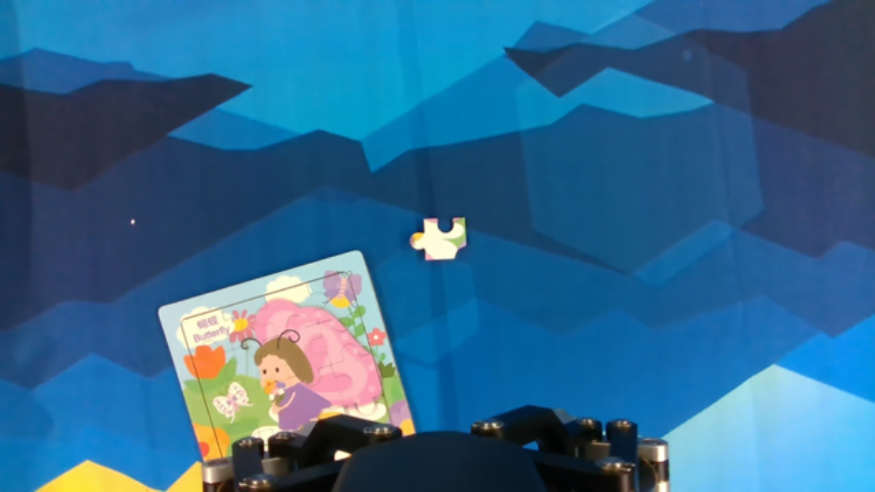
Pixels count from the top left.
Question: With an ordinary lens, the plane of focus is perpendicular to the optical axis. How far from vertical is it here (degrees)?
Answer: 89

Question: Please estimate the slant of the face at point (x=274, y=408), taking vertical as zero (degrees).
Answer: 89

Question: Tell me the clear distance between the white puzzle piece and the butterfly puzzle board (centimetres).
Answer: 3.5

